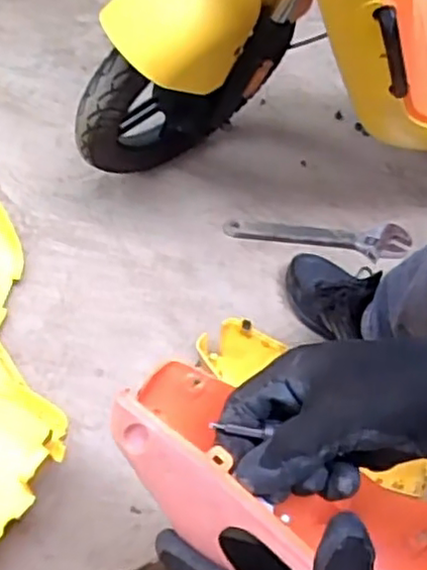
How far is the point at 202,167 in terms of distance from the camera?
3.837ft

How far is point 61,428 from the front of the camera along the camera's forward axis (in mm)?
747

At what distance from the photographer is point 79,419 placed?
89.3 centimetres

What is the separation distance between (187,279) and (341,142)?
0.446m

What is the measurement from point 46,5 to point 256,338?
111.6 cm

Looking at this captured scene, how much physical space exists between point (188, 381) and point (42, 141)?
0.915 m

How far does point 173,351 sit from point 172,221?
0.242 metres

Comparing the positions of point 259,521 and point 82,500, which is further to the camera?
point 82,500

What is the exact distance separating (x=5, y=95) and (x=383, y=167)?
74.3 centimetres

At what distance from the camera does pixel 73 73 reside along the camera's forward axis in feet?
4.436

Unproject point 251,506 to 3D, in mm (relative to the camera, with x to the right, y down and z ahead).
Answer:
(20, 114, 339)

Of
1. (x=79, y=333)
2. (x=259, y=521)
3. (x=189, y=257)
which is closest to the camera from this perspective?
(x=259, y=521)

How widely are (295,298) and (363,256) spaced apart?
0.481 feet

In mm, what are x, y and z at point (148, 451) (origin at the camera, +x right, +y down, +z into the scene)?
(-35, 93, 369)

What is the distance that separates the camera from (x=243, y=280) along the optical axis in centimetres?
102.3

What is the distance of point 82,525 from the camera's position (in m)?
0.804

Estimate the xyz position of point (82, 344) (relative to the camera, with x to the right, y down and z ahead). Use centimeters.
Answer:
(-18.7, 8.5, 95.8)

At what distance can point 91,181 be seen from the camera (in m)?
1.146

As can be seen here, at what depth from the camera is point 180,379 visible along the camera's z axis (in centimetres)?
42.9

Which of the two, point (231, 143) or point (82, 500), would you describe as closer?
point (82, 500)

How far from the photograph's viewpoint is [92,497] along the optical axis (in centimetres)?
82.3

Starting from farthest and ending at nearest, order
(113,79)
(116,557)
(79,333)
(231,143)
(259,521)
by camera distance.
(231,143) > (79,333) > (113,79) > (116,557) > (259,521)

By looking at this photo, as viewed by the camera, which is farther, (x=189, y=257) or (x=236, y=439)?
(x=189, y=257)
